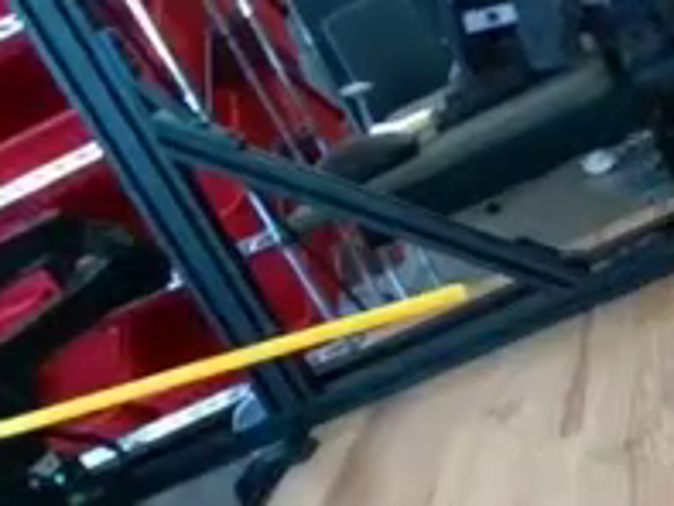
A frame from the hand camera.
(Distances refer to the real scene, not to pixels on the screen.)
The segment joining pixel [258, 63] and pixel [467, 182] has a length of 97.4in.
Of pixel [217, 476] and pixel [467, 182], nearest the camera position is pixel [217, 476].
The estimated depth of pixel [508, 343] from the camera is 29.8in.
From the camera's viewpoint, the farther of pixel [258, 63] and pixel [193, 497] is pixel [258, 63].
In terms of distance to the camera, between pixel [487, 333] and pixel [244, 94] the larger belongs to pixel [244, 94].
Between pixel [508, 343] and pixel [193, 497], the distance is 10.3in.
